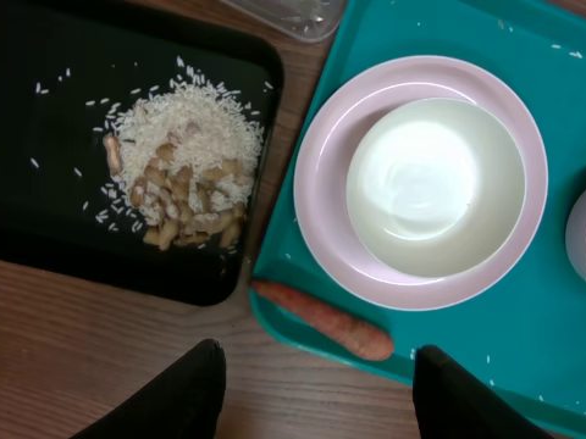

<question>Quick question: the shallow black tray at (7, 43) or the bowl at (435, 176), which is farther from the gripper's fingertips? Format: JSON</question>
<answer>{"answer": "shallow black tray"}</answer>
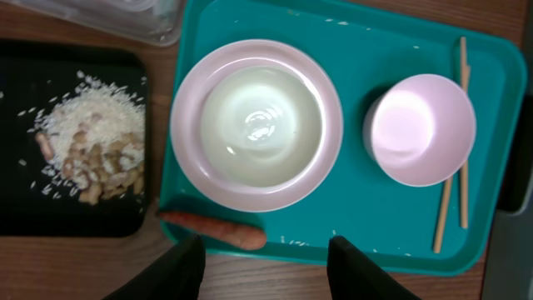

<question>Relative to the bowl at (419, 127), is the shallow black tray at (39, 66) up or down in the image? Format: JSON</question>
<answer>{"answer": "up"}</answer>
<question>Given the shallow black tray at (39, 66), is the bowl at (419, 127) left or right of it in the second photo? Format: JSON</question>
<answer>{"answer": "right"}</answer>
